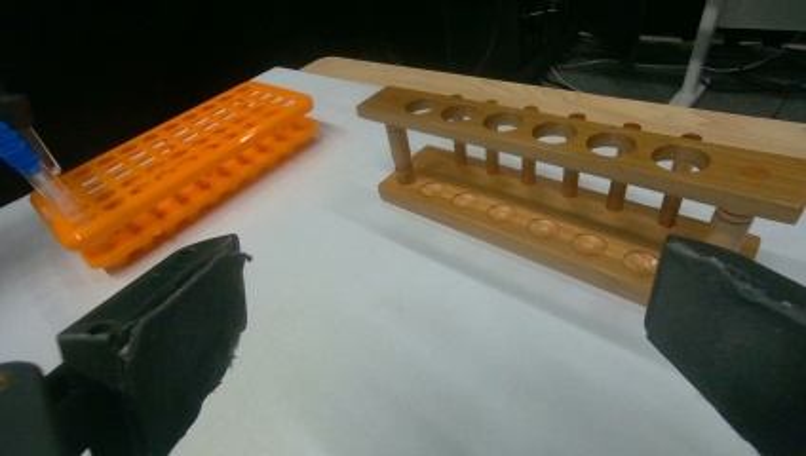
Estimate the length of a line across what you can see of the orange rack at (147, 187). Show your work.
Physical size ≈ 24.0 cm
Edge pixels: (58, 241), (305, 95)
Size in the image = √((305 - 58)² + (241 - 95)²) = 287 px
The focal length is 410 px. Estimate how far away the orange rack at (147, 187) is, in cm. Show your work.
Depth = focal length × physical size / size in the image = 410 × 24.0 / 287 = 34.3 cm
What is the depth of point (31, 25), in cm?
81.2
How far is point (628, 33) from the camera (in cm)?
145.1
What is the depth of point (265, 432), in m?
0.216
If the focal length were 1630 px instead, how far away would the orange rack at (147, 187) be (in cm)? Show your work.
Depth = focal length × physical size / size in the image = 1630 × 24.0 / 287 = 136.3 cm
